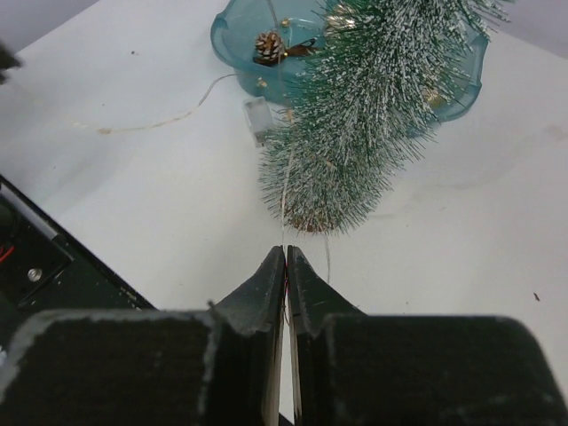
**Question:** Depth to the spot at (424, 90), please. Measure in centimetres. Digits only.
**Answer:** 21.9

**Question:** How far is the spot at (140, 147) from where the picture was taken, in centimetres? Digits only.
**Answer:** 48.5

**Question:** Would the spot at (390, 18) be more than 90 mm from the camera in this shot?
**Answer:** yes

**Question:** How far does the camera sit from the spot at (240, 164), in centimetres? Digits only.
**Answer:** 47.6

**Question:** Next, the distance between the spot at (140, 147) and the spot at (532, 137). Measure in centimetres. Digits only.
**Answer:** 56.9

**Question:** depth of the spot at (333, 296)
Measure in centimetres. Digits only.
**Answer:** 9.0

